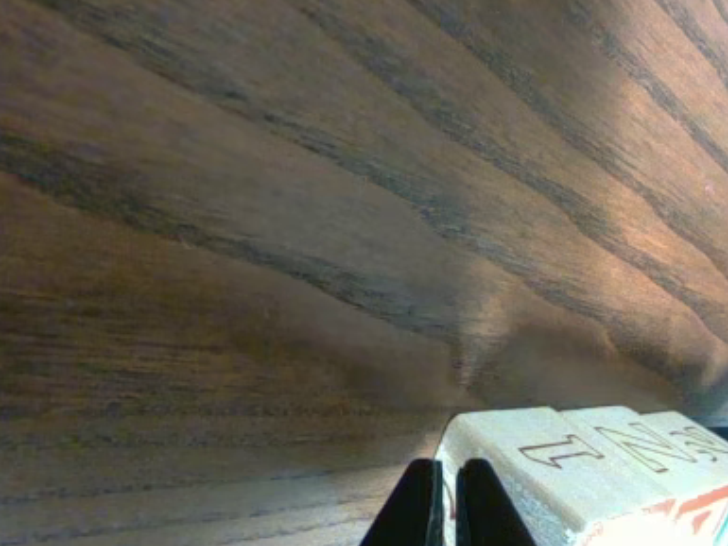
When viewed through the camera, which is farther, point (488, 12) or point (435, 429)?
point (435, 429)

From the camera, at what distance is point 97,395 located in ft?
0.239

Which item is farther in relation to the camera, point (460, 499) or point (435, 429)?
point (435, 429)

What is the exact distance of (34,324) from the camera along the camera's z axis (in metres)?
0.066

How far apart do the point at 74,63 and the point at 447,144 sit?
4.6 cm

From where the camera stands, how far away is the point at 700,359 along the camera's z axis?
16.3cm

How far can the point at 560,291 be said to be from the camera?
11.3cm

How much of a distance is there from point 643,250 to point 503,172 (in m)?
0.050

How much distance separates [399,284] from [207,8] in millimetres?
44

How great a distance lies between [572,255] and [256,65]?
0.227 feet

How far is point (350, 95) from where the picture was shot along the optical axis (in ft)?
0.245

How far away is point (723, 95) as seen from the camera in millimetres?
119

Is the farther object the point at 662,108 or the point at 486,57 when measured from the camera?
the point at 662,108

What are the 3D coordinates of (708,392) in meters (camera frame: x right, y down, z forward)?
(0.105, 0.036, 0.175)

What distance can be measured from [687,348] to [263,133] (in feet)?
0.440

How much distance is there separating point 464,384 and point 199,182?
0.198 feet

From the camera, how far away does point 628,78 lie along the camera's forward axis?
0.101 metres

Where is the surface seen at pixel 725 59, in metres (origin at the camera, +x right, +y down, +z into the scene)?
(0.073, -0.043, 0.114)

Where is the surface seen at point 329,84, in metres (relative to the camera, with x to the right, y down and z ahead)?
(-0.004, -0.022, 0.073)

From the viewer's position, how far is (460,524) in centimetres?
7.8

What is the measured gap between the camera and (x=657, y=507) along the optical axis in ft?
0.346
